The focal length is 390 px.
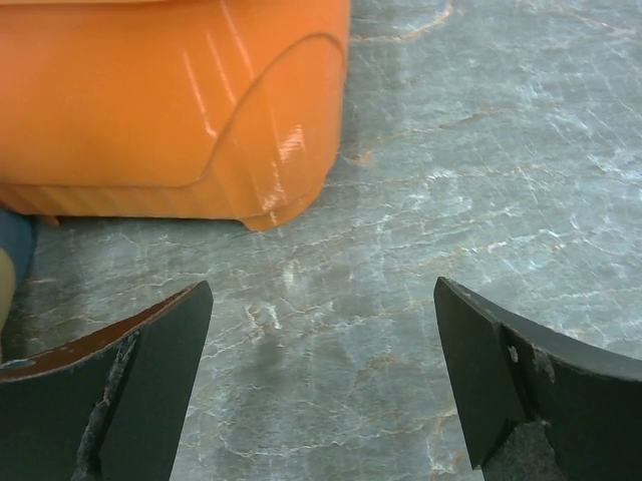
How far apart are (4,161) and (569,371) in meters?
0.251

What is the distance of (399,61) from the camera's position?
34.5cm

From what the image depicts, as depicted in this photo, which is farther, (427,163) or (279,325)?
(427,163)

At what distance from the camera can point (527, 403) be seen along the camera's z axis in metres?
0.082

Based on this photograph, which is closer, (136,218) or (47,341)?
(47,341)

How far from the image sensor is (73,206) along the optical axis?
0.235m

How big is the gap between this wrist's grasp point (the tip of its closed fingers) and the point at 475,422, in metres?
0.067

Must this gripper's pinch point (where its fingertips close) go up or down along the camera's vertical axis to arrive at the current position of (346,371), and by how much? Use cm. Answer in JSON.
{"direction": "down", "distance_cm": 5.0}

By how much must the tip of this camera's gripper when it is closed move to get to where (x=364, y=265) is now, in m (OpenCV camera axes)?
(0.025, -0.005, 0.092)

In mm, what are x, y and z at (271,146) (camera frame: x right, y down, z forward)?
(-27, -46, 189)

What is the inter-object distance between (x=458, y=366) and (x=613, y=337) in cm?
14.4

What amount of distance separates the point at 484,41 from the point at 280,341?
0.323 m

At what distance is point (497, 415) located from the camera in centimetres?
9.7

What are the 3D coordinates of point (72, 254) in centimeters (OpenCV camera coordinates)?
(-16.5, 0.8, 25.4)

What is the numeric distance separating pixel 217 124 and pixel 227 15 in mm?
51

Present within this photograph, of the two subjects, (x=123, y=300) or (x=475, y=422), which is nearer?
(x=475, y=422)

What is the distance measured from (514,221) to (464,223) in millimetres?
32

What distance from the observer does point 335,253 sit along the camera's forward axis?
0.809 ft

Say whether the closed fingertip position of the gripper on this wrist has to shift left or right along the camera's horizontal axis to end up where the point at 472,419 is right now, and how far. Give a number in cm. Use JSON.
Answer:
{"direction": "right", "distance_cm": 4.4}

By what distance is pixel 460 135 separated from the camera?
11.61 inches

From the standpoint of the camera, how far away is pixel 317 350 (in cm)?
21.5

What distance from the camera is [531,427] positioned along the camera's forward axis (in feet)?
0.265

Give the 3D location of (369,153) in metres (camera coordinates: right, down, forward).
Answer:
(0.032, -0.065, 0.289)

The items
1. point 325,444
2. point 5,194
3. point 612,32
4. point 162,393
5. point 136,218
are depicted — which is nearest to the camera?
point 162,393

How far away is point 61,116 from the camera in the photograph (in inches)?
6.58

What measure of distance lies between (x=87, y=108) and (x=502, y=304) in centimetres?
22.9

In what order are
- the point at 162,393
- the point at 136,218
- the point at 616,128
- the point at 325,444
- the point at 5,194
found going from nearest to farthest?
the point at 162,393 → the point at 325,444 → the point at 5,194 → the point at 136,218 → the point at 616,128
